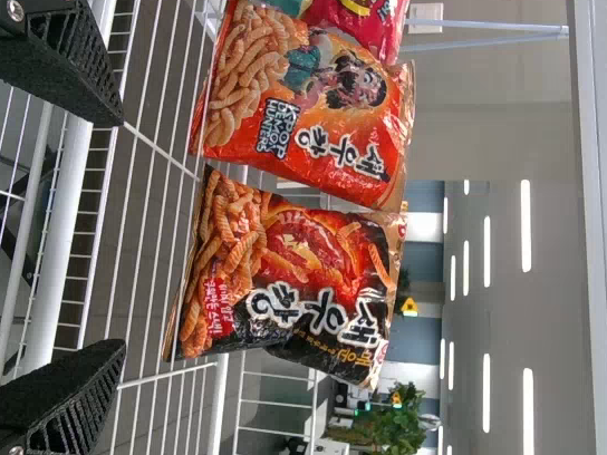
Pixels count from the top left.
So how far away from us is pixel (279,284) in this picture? 37.4 centimeters.
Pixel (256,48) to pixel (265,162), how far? 10.7 centimeters.
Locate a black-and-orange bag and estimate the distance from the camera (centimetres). (292,279), 37.5 centimeters
